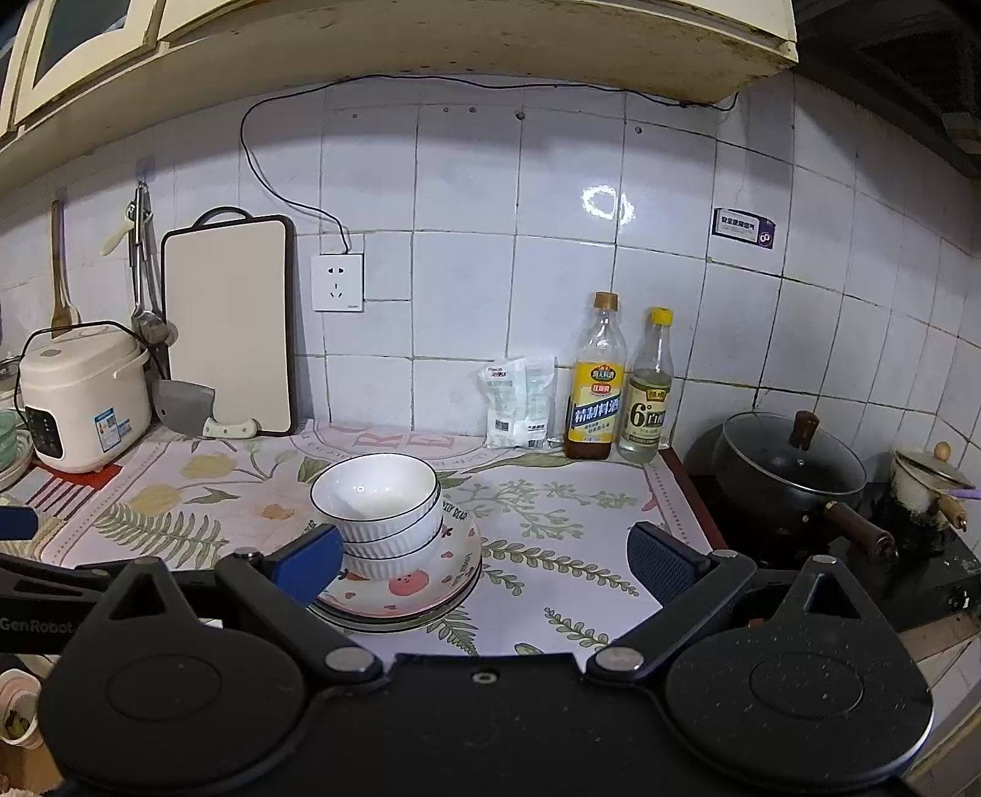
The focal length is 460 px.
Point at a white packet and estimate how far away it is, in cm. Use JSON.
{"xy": [519, 385], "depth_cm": 72.1}
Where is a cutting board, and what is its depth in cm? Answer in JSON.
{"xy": [226, 278], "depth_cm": 64.8}
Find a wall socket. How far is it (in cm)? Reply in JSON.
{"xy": [335, 275], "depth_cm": 67.4}
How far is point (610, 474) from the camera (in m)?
0.70
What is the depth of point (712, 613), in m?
0.07
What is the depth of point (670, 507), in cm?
62.4
